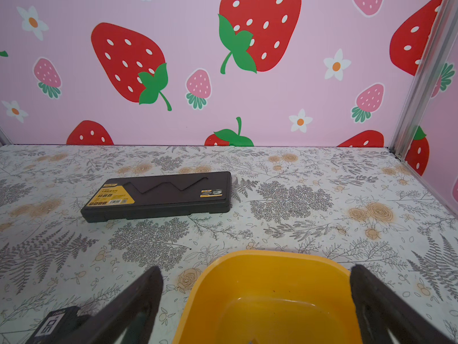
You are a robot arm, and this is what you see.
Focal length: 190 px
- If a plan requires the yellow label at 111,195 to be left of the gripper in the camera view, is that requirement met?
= yes
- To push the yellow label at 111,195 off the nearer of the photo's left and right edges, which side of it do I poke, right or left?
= right
